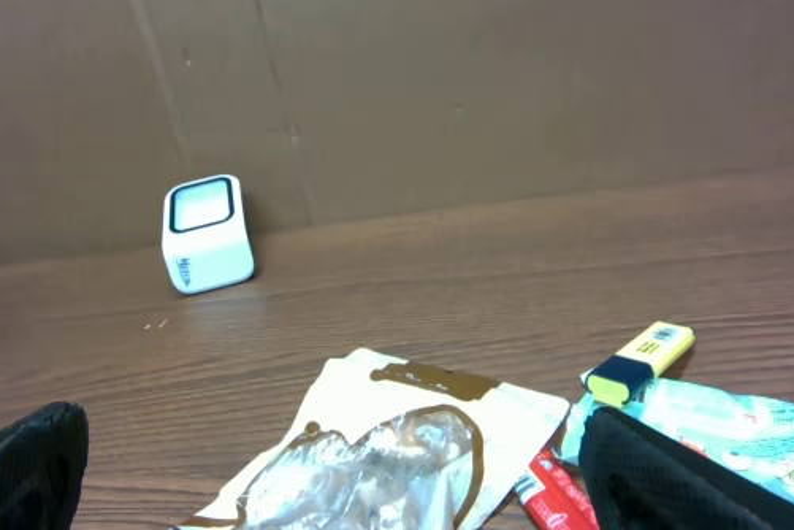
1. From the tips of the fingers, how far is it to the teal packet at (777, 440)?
10.1 inches.
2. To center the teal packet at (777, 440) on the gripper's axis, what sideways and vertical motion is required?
Right: 8.1 inches; down: 4.4 inches.
